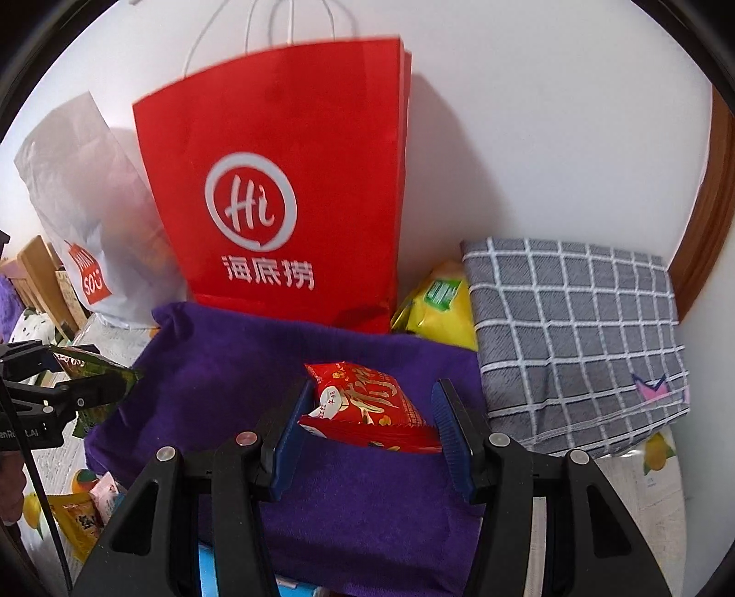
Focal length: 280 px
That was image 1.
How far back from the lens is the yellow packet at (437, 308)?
26.6 cm.
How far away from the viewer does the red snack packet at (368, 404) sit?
9.8 cm.
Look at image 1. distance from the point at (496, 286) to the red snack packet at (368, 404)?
20.7 cm.
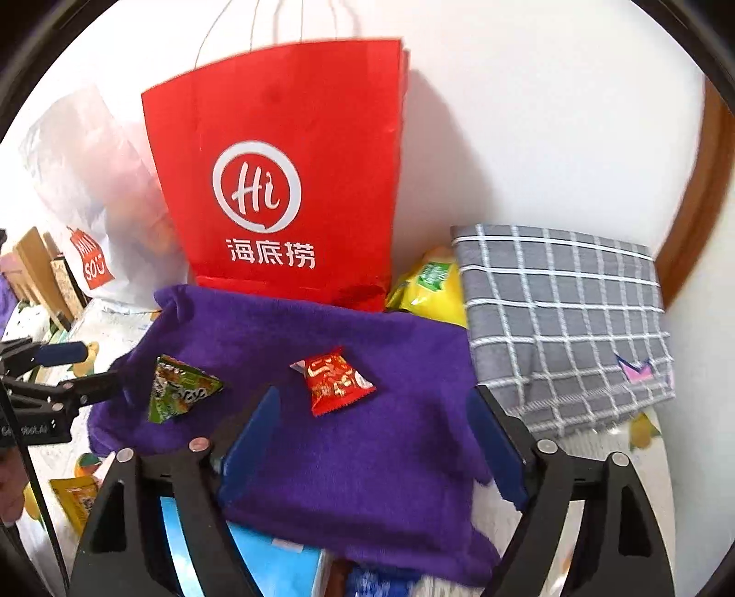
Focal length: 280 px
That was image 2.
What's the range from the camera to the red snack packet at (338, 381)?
23.2 cm.
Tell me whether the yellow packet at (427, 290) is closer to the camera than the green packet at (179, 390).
No.
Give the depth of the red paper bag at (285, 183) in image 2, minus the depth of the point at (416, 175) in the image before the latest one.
-7.5 cm.
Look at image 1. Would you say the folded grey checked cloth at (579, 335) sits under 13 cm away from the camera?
No.
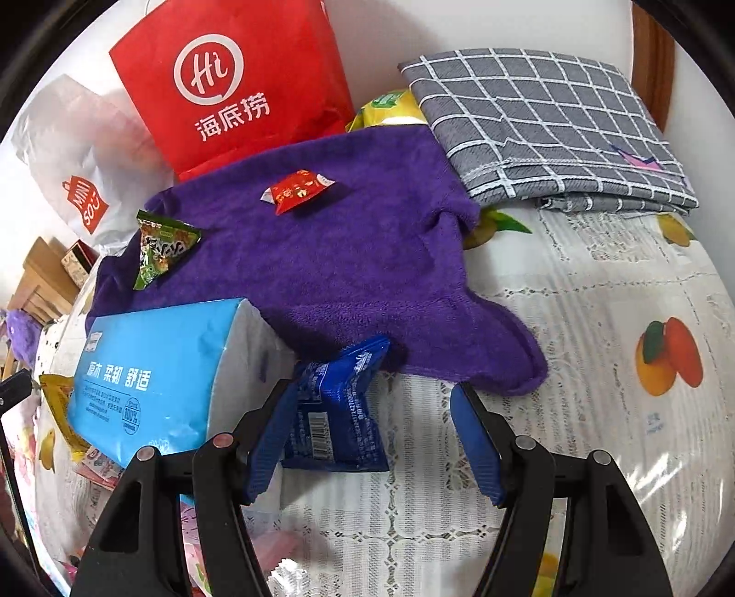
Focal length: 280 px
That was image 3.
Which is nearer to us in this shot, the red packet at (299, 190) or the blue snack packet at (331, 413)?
The blue snack packet.
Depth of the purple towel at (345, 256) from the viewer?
18.4 cm.
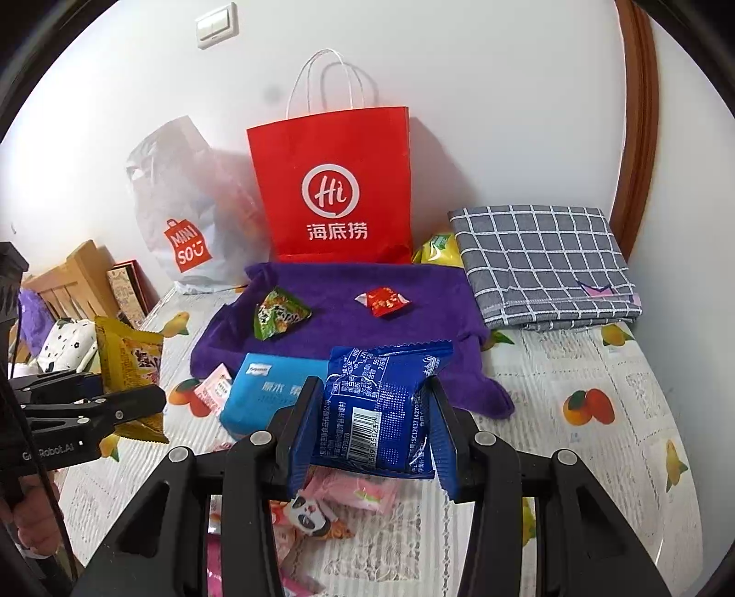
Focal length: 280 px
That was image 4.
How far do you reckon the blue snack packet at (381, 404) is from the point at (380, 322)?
28.3 cm.
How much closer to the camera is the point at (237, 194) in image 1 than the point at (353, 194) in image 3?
3.5 cm.
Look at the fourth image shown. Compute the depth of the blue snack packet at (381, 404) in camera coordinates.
10.2 cm.
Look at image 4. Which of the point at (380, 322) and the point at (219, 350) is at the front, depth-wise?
The point at (219, 350).
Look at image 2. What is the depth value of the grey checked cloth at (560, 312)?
26.2 cm.
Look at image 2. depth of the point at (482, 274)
27.1 cm.
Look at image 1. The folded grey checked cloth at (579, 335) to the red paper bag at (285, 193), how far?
30.0 cm.
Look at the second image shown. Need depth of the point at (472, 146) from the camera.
25.8 cm.
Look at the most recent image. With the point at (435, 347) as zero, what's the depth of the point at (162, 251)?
30.8 cm.
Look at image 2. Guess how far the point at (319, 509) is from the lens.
17.3 cm.
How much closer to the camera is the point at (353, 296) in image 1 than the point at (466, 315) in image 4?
9.9 cm.
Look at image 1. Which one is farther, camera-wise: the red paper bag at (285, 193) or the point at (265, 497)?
The red paper bag at (285, 193).
